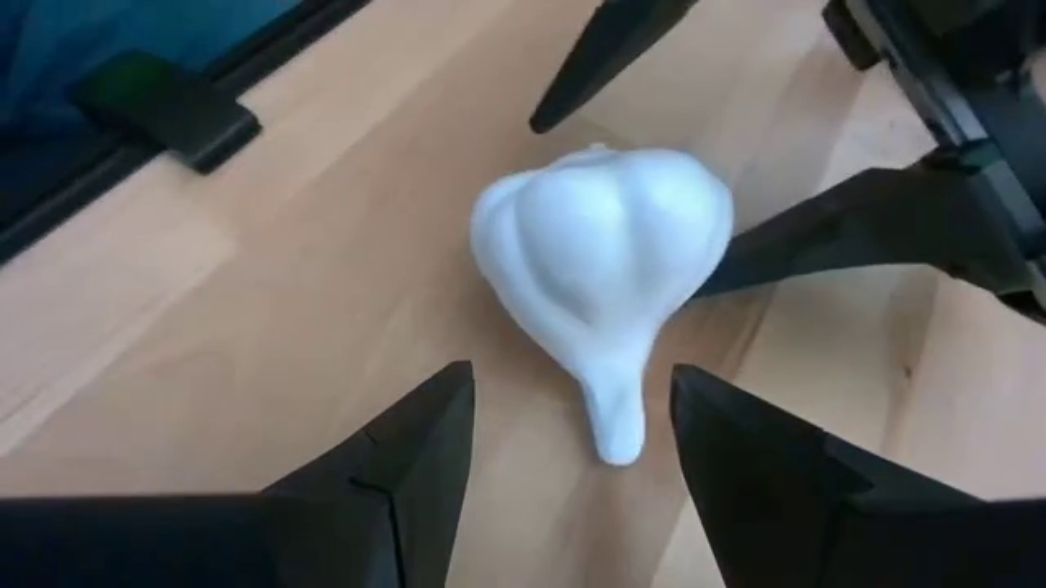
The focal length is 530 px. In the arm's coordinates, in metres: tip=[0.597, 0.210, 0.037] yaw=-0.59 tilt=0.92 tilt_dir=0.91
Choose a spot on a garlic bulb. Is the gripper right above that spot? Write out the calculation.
Garlic bulb: at (600, 229)
Where the gripper would land: (554, 434)
Error right in the picture ≈ 0.002 m
Error up in the picture ≈ 0.023 m
Picture right, in the arm's axes = (cos(yaw), sin(yaw)) = (cos(-0.59), sin(-0.59)) = (0.831, -0.556)
Picture up, in the arm's axes = (-sin(yaw), cos(yaw)) = (0.556, 0.831)
Move = error right × picture right + error up × picture up = 0.002 × (0.831, -0.556) + 0.023 × (0.556, 0.831) = (0.014, 0.018) m
New position = tip + move = (0.597, 0.210) + (0.014, 0.018) = (0.611, 0.228) m
Distance to move = √(0.014² + 0.018²) = 0.023 m
Lined up (within 0.02 m)? 0.023 ≥ 0.02, so no
